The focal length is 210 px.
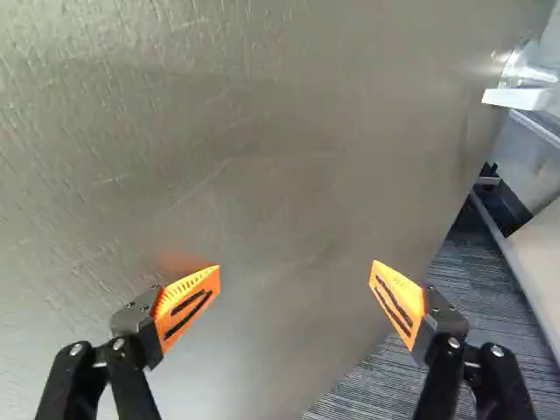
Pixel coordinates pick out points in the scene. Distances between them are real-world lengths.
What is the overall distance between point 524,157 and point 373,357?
62.39 inches

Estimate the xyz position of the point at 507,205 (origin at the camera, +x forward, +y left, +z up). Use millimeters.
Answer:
(1413, -1519, 88)

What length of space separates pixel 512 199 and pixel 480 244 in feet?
1.636

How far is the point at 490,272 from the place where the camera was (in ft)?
3.598

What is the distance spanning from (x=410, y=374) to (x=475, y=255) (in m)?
0.800

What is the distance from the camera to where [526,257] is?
3.384 ft

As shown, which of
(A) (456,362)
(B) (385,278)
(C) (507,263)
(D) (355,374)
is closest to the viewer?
(A) (456,362)

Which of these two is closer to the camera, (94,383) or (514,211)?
(94,383)

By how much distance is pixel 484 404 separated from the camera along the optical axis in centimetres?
9.0

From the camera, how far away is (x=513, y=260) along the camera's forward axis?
3.453 feet

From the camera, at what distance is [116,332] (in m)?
0.101

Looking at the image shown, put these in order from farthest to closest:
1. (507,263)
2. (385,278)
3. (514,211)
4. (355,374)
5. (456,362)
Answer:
(514,211)
(507,263)
(355,374)
(385,278)
(456,362)

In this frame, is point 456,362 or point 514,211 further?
point 514,211

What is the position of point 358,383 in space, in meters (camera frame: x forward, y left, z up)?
(0.813, -0.277, -0.652)

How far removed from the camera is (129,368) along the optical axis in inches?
3.52

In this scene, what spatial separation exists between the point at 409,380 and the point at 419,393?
0.049 meters

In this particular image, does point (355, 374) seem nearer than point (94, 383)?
No

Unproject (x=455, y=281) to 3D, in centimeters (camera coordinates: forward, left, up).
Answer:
(107.8, -87.4, -33.1)

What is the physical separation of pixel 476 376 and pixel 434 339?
24mm

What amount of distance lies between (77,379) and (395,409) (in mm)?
1042

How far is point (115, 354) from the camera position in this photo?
0.095 metres

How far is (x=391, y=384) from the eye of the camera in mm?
800

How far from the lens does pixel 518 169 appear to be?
1.352 meters
